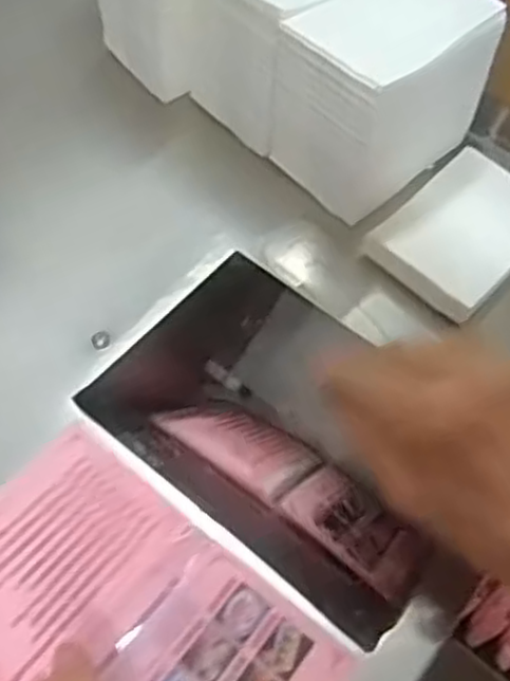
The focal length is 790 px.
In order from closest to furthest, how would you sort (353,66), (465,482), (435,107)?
(465,482) → (353,66) → (435,107)

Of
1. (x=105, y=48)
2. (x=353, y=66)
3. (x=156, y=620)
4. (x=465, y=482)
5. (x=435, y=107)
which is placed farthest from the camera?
(x=105, y=48)

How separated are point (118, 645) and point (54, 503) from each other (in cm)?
6.7

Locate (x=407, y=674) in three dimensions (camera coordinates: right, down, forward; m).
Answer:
(0.061, 0.133, 0.327)

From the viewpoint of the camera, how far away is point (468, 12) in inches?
15.58

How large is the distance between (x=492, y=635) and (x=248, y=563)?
167mm

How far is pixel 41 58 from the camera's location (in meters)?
0.501

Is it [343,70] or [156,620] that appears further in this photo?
[343,70]

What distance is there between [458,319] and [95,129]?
26.0cm

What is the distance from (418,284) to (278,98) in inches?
4.94

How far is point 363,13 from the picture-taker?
0.391 metres

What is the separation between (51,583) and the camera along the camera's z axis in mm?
331

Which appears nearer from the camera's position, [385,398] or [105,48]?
[385,398]

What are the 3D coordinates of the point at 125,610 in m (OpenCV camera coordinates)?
(-0.054, 0.111, 0.329)

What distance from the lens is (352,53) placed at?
14.55 inches

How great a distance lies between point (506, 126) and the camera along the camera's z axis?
482 millimetres

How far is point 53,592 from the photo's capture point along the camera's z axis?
0.329 m

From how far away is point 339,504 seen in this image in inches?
17.68

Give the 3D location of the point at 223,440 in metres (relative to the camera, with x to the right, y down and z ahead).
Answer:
(-0.018, 0.057, 0.457)

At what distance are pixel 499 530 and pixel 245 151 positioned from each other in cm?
27.3

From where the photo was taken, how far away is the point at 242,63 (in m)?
0.424

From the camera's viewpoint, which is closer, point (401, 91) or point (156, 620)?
point (156, 620)

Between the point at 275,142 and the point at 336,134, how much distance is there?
58mm
